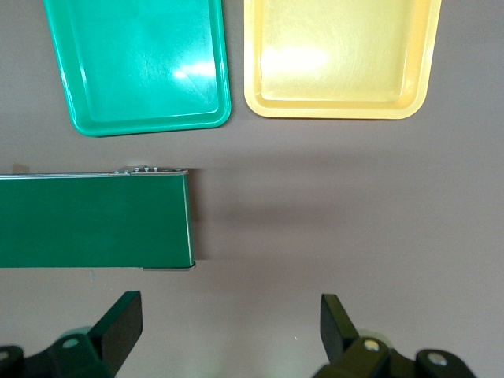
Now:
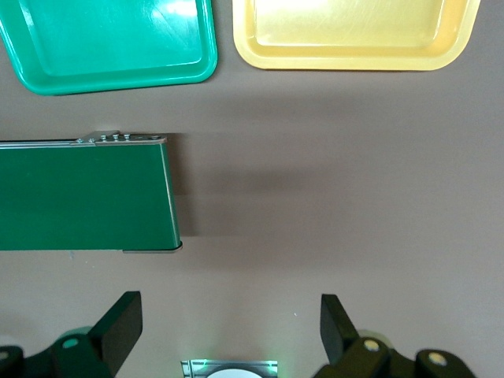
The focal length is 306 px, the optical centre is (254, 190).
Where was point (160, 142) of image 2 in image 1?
[182, 174]
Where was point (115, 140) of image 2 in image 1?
[146, 171]
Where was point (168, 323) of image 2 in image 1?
[176, 347]
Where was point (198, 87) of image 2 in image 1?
[214, 131]
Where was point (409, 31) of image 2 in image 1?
[380, 89]
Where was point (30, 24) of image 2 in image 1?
[85, 84]
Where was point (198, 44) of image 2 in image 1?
[216, 98]
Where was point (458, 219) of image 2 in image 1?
[438, 244]
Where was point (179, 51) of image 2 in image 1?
[200, 103]
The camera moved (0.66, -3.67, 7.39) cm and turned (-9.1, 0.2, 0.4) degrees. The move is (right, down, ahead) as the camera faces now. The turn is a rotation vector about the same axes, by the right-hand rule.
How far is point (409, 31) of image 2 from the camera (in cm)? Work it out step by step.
In image 1: (380, 89)
Lens distortion: small
Without the rotation = (380, 89) rotated by (9.1, -0.2, -0.4) degrees = (387, 31)
Shift in x = 387 - 409 = -22 px
Pixels from centre = 387 - 254 = 133 px
Depth = (focal length * move right - pixels from centre * move ahead) / shift = (306 * 0.66 - 133 * 7.39) / (-22) = (201.96 - 982.87) / (-22) = -780.91 / (-22) = 35.5 cm
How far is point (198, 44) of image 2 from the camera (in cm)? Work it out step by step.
In image 1: (216, 98)
Lens distortion: small
Without the rotation = (216, 98) rotated by (9.1, -0.2, -0.4) degrees = (212, 42)
Shift in x = 212 - 198 = 14 px
Pixels from centre = 212 - 254 = -42 px
Depth = (focal length * move right - pixels from centre * move ahead) / shift = (306 * 0.66 - (-42) * 7.39) / 14 = (201.96 - (-310.38)) / 14 = 512.34 / 14 = 36.6 cm
